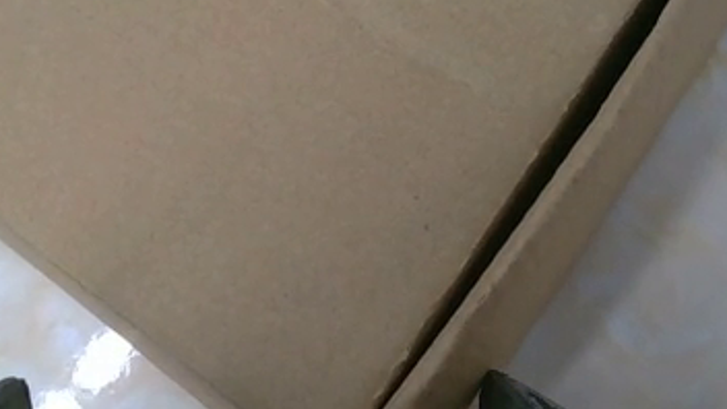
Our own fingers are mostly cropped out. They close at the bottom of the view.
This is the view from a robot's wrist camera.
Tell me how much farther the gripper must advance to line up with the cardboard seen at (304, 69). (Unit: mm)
About 37 millimeters, forward only.
